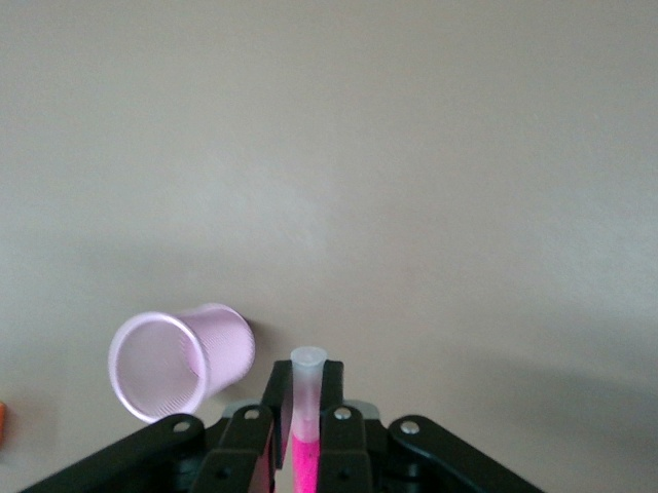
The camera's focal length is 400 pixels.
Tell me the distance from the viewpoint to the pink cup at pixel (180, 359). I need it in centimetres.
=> approximately 40.7 cm
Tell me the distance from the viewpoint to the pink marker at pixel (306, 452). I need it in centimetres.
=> approximately 16.5 cm
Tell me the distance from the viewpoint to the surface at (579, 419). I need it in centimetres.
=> approximately 33.8 cm
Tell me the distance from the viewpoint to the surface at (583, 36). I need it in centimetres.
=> approximately 34.3 cm
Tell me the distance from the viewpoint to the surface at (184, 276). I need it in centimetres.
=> approximately 42.7 cm
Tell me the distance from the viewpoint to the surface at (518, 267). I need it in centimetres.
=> approximately 35.1 cm
